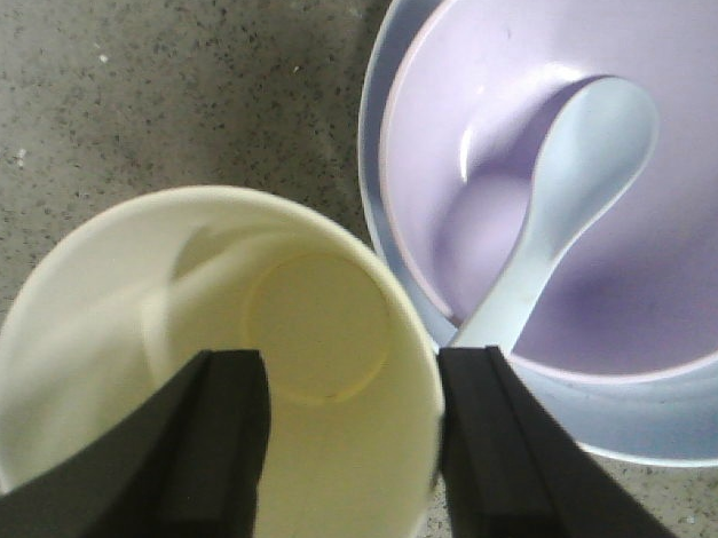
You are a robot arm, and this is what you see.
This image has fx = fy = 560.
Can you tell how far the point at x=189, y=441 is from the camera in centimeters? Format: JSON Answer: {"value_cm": 9.1}
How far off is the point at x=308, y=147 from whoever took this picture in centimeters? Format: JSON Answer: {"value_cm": 23.5}
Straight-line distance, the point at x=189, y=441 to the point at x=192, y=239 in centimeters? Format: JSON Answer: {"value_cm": 5.5}
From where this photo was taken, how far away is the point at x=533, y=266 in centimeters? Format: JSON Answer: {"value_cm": 17.5}
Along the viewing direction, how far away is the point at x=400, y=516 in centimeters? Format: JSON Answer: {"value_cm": 10.8}
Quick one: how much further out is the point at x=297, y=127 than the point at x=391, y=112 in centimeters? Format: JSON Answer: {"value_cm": 6.3}
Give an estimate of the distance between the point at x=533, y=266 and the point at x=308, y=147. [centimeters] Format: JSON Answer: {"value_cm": 10.8}
